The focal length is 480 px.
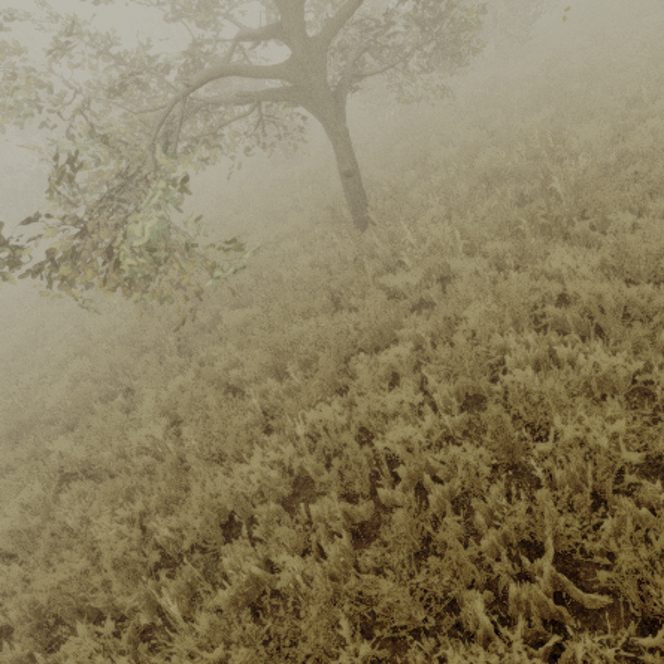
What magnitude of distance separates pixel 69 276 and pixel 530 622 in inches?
234

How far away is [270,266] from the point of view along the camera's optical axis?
355 inches

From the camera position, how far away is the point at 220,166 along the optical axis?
67.5 ft

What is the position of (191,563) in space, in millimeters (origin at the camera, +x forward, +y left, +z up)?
(4942, 1386, -2235)

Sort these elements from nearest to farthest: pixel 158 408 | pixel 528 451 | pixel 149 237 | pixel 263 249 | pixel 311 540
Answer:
pixel 528 451
pixel 311 540
pixel 149 237
pixel 158 408
pixel 263 249

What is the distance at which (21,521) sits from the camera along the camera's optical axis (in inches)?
226

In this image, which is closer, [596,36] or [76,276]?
[76,276]

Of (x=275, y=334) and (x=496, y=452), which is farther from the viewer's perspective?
(x=275, y=334)

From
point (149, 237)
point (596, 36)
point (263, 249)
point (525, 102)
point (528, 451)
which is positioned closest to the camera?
point (528, 451)

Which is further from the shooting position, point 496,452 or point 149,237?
point 149,237

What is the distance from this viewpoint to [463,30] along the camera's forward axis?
932 cm

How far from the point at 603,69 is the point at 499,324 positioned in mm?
9252

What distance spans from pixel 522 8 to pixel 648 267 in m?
14.8

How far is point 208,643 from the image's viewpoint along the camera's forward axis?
3838mm

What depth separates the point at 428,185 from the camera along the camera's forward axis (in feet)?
30.3

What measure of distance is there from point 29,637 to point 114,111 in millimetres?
26087

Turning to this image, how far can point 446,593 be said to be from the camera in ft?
12.4

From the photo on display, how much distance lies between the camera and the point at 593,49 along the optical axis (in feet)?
40.0

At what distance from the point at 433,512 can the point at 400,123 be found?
43.1 feet

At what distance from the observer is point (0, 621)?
4.99m

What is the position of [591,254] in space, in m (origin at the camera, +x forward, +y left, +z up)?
(5.69, -3.09, 0.95)

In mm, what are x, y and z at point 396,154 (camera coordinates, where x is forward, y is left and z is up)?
(11799, -1630, 4574)

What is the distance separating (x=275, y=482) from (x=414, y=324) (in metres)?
2.62
